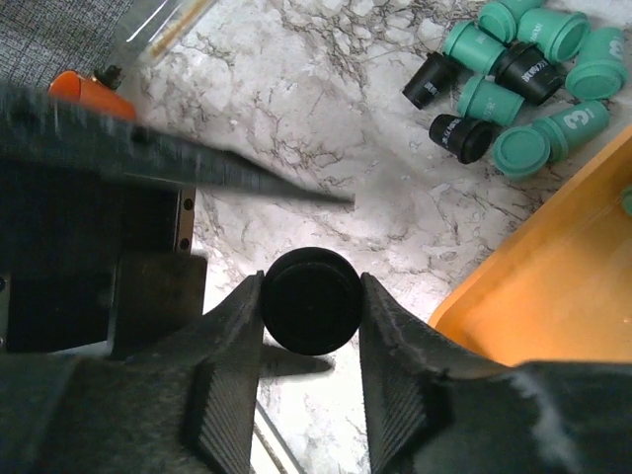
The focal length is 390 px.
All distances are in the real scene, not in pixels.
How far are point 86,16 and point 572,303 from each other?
0.697 metres

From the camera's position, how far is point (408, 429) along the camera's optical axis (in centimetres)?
6.6

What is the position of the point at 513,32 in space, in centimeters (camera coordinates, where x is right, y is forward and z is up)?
(15.4, 30.3, 16.4)

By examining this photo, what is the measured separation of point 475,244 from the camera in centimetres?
31.0

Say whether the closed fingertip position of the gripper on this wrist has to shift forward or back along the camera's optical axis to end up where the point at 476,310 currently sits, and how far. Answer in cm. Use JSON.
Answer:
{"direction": "forward", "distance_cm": 14.5}

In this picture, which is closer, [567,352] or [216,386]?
[216,386]

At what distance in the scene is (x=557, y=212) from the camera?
0.245 m

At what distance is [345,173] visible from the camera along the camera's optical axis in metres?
0.376

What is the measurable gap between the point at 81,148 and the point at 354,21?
36.2cm

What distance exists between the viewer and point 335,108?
1.295ft

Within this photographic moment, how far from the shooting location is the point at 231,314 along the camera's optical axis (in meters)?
0.101

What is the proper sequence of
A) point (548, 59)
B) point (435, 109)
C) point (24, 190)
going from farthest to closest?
point (435, 109) → point (548, 59) → point (24, 190)

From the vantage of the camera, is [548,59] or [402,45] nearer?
[548,59]

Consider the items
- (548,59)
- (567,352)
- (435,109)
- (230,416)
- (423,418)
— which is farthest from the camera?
(435,109)

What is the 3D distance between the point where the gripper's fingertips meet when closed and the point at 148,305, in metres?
0.073

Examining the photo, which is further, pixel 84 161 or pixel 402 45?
pixel 402 45

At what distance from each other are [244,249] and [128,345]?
0.256 metres

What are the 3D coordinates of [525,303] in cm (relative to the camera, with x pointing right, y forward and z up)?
(15.3, 28.3, -4.7)

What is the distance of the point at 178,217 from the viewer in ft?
0.618

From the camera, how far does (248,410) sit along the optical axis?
0.335 feet

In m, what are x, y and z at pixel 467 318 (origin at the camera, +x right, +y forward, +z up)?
(0.114, 0.295, -0.061)

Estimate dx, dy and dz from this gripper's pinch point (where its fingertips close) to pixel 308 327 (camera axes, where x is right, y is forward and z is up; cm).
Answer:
(0.2, -1.7, -1.2)

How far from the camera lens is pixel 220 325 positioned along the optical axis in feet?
0.305

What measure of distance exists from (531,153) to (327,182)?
0.598 feet

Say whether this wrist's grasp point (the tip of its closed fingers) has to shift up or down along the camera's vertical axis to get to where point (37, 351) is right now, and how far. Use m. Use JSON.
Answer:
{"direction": "down", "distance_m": 0.025}

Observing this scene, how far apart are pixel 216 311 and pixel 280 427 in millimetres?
304

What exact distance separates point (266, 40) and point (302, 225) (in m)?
0.236
